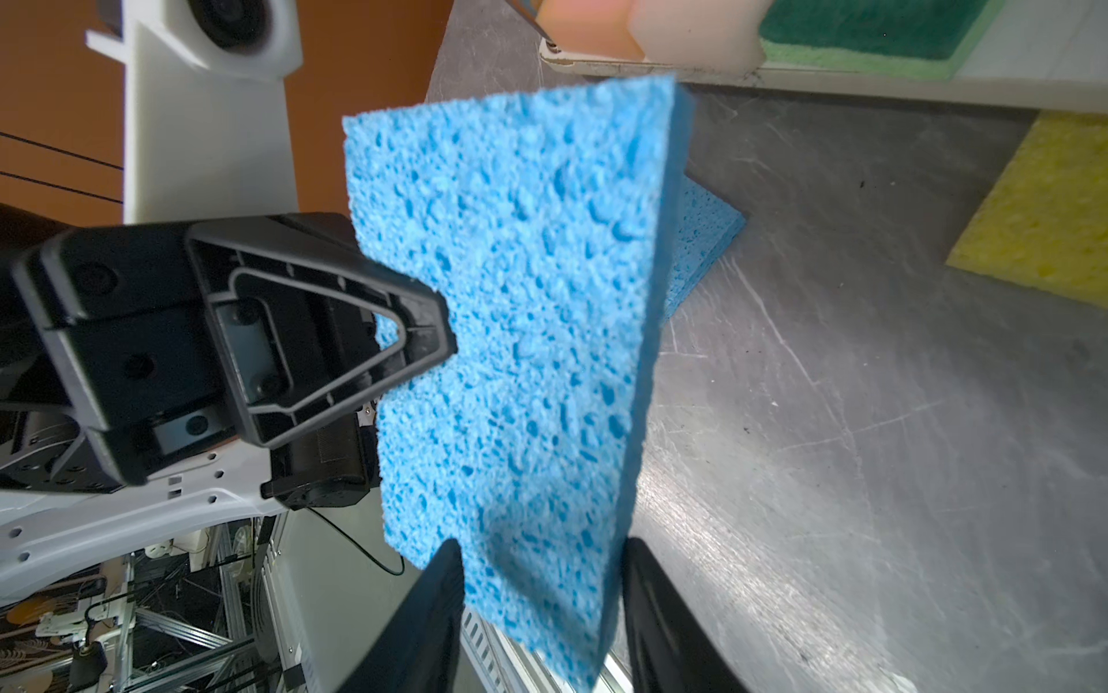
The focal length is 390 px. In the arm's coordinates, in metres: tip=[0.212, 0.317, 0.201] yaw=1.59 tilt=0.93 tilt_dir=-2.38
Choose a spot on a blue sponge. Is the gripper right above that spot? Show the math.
Blue sponge: pixel (513, 196)
Where the gripper would land: (536, 557)
Error right in the image ≈ 0.017 m (measured in the arm's xy plane; from this camera angle, the point appears left of the landing spot)
Error up in the image ≈ 0.072 m
Image right, in the arm's axes = (cos(yaw), sin(yaw)) = (cos(1.59), sin(1.59)) = (-0.019, 1.000)
Image up, in the arm's axes = (-sin(yaw), cos(yaw)) = (-1.000, -0.019)
Move = error right × image right + error up × image up = 0.017 × (-0.019, 1.000) + 0.072 × (-1.000, -0.019) = (-0.072, 0.016) m
Target = tip + move = (0.212, 0.317) + (-0.072, 0.016) = (0.140, 0.333) m
Distance to move = √((-0.072)² + 0.016²) = 0.074 m
Lined up (within 0.02 m)? 0.074 ≥ 0.02, so no
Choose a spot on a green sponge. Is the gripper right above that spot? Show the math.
Green sponge: pixel (913, 39)
Where the gripper would land: (536, 557)
Error right in the image ≈ 0.088 m
Error up in the image ≈ 0.151 m
Image right, in the arm's axes = (cos(yaw), sin(yaw)) = (cos(1.59), sin(1.59)) = (-0.019, 1.000)
Image up, in the arm's axes = (-sin(yaw), cos(yaw)) = (-1.000, -0.019)
Move = error right × image right + error up × image up = 0.088 × (-0.019, 1.000) + 0.151 × (-1.000, -0.019) = (-0.153, 0.085) m
Target = tip + move = (0.212, 0.317) + (-0.153, 0.085) = (0.059, 0.402) m
Distance to move = √((-0.153)² + 0.085²) = 0.175 m
Lined up (within 0.02 m)? 0.175 ≥ 0.02, so no
